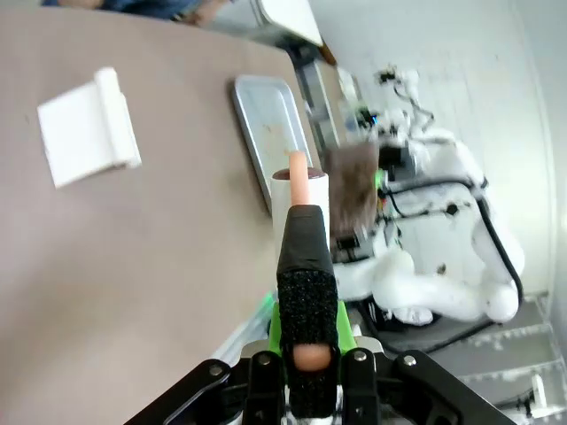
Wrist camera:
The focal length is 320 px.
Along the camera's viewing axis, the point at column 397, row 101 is 3.15 m out.
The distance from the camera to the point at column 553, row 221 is 2.77 m.
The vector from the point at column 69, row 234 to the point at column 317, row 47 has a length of 3.29 m.
